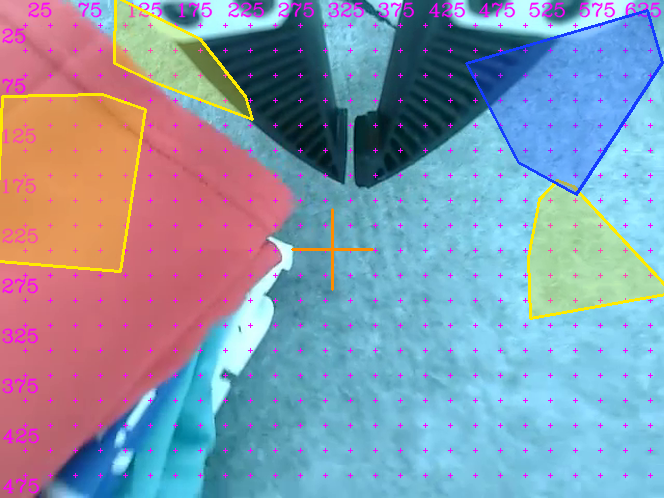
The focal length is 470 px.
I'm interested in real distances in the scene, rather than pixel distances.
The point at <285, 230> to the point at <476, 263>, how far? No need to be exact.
10 centimetres.

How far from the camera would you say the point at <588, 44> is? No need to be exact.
27 centimetres.

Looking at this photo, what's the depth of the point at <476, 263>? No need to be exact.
23 centimetres.

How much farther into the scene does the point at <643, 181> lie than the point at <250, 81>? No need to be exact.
15 centimetres.

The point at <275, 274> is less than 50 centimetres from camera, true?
Yep.

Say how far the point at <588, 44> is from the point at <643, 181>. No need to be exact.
9 centimetres.

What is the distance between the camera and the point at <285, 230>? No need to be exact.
23 centimetres.

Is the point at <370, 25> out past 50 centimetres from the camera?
Nope.

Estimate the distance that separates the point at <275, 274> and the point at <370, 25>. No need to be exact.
17 centimetres.

